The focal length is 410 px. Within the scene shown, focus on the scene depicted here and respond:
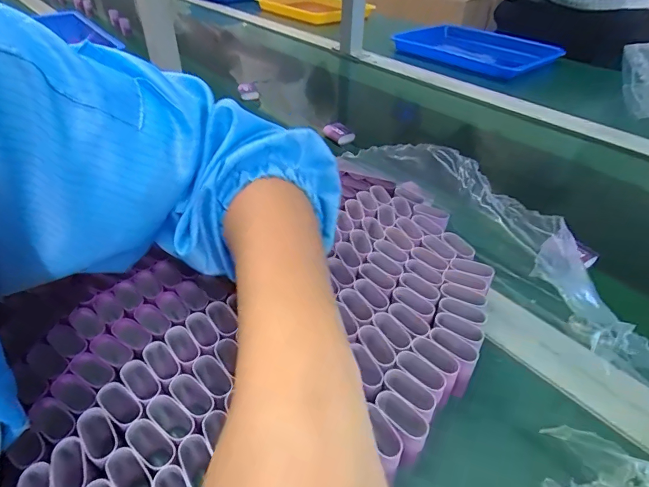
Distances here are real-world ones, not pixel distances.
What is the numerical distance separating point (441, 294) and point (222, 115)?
0.663ft

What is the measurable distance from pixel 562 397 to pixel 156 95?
1.112 ft

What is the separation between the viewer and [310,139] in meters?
0.275

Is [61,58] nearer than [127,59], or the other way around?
[61,58]

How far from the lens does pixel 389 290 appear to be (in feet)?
1.038

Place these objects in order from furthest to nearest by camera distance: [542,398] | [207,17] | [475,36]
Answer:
1. [207,17]
2. [475,36]
3. [542,398]

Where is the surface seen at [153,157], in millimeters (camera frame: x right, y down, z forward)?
(-100, -50, 239)

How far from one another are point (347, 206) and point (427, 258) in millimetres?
99

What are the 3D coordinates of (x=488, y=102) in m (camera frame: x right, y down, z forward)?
(0.297, -0.256, 0.748)

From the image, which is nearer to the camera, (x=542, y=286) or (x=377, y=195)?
(x=542, y=286)

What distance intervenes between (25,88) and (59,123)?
19 millimetres

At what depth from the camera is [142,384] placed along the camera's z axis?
0.271 metres

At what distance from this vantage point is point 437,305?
1.003 ft

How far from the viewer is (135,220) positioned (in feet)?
0.820

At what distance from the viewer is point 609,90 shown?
81.9 cm

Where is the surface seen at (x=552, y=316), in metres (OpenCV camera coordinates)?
(0.193, 0.062, 0.350)

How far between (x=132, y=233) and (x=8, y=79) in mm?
100

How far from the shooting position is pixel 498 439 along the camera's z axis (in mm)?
272

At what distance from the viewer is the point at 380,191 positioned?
1.388 feet

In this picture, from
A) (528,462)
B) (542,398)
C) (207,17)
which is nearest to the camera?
(528,462)

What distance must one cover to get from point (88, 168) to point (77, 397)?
146 millimetres

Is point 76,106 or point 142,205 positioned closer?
point 76,106

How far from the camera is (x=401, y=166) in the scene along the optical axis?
39.1cm
